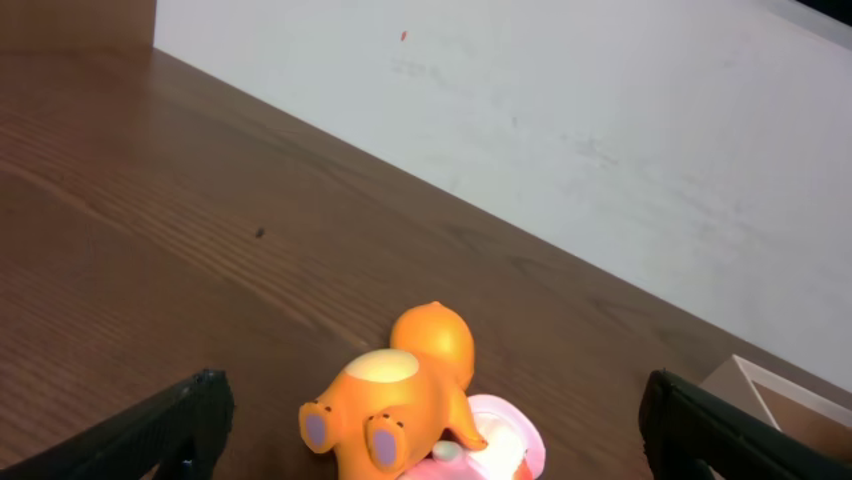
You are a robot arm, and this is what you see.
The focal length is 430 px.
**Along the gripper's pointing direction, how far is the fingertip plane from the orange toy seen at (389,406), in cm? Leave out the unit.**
8.4

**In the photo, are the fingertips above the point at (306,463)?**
yes

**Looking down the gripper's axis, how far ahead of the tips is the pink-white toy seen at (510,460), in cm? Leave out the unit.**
8.8

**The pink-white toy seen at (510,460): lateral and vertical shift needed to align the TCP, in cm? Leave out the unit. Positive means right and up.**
(4.5, -14.0)

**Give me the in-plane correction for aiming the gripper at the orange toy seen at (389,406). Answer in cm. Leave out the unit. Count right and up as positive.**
(-1.9, -9.4)

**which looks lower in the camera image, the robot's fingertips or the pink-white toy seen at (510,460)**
the pink-white toy seen at (510,460)

